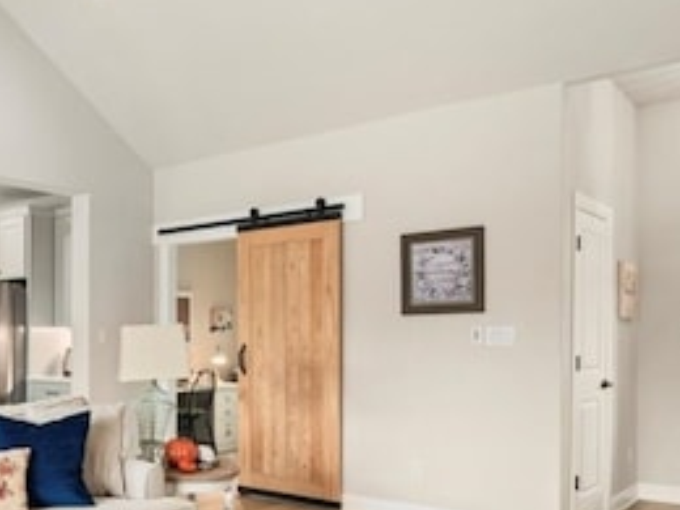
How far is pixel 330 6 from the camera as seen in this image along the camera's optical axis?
466 cm

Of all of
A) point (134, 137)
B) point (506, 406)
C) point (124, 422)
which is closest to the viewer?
point (124, 422)

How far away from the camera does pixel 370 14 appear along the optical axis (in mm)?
4660

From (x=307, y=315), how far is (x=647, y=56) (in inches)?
95.5

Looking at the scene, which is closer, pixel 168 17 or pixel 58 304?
pixel 168 17

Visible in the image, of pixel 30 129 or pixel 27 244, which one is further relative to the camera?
pixel 27 244

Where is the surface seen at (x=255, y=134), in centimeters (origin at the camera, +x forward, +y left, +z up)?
(576, 66, 86)

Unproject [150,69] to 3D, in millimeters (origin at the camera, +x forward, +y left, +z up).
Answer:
(5360, 1340, 1279)

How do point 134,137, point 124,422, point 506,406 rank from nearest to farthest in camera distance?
point 124,422 < point 506,406 < point 134,137

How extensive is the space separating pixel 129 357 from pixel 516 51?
8.80 feet

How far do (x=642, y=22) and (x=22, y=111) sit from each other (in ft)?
12.0

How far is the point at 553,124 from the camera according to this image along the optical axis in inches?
190

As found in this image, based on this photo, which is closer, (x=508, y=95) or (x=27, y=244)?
(x=508, y=95)

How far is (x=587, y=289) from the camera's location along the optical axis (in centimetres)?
529

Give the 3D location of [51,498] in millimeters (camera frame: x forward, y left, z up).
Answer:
(2965, 1210, -1023)

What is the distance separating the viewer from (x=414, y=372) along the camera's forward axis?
16.7ft

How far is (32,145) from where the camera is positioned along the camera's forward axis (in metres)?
5.18

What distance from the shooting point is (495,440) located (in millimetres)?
4781

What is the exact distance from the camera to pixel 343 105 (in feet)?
17.5

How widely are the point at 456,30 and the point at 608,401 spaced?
8.69 ft

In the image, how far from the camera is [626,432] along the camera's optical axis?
6054 mm

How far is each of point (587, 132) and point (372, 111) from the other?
4.26ft

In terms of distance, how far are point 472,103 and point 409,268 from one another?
3.41ft
